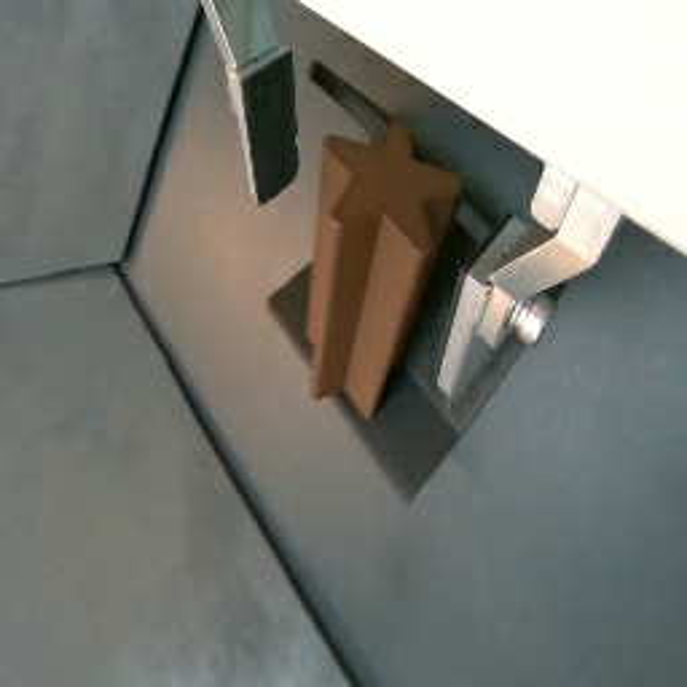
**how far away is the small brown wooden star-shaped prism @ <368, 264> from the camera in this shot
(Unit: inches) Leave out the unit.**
6.4

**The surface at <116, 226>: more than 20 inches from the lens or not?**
nope

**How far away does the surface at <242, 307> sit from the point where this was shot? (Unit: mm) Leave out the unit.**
314

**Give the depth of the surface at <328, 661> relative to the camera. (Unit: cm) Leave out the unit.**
27.9

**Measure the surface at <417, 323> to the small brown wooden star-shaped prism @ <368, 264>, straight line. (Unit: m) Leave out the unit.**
0.080

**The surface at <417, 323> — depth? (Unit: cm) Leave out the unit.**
23.4

